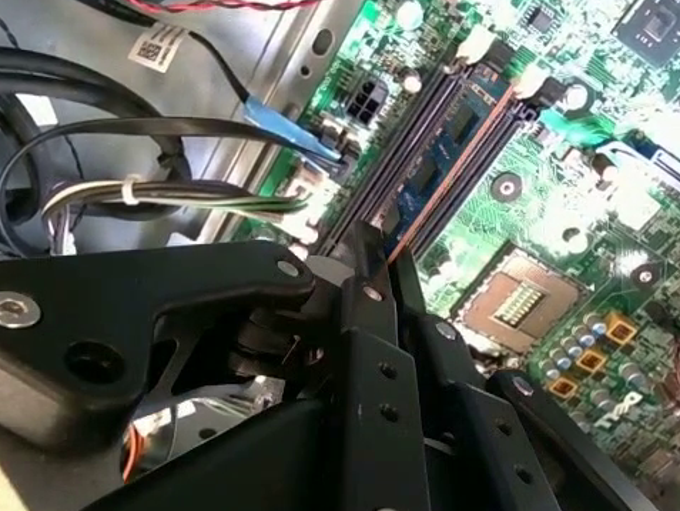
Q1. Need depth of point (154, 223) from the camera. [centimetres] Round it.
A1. 24 cm.

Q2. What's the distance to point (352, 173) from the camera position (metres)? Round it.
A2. 0.21 m.

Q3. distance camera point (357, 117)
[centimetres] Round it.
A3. 20 cm.

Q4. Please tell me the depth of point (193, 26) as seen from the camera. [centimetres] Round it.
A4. 20 cm.

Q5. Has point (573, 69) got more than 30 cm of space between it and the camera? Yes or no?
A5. No.

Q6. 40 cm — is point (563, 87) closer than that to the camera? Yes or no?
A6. Yes.

